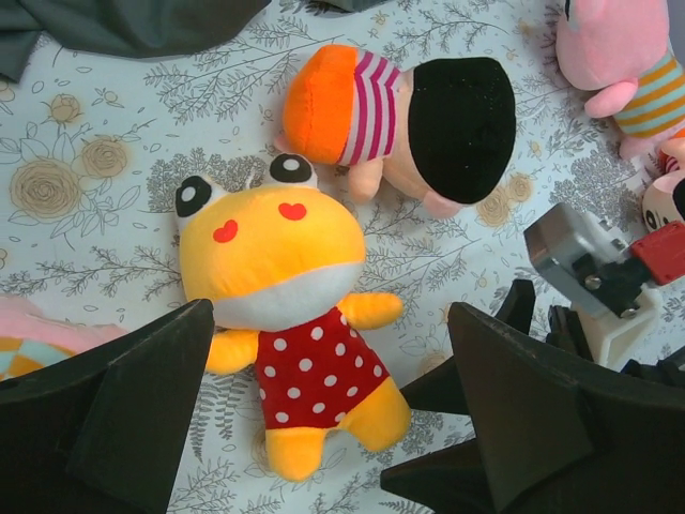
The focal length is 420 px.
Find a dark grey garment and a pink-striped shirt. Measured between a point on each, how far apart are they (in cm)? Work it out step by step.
Dark grey garment: pixel (139, 29), depth ≈ 27.7 cm
Pink-striped shirt: pixel (375, 117), depth ≈ 28.3 cm
Difference across the image ≈ 16.8 cm
Depth difference = 28.3 - 27.7 = 0.6 cm
Total distance = √(difference across the image² + depth difference²) = √(16.8² + 0.6²) = 16.8 cm
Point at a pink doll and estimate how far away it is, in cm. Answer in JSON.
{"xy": [614, 54], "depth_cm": 39.9}
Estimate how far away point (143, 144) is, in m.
0.293
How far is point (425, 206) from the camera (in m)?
0.321
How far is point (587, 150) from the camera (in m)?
0.463
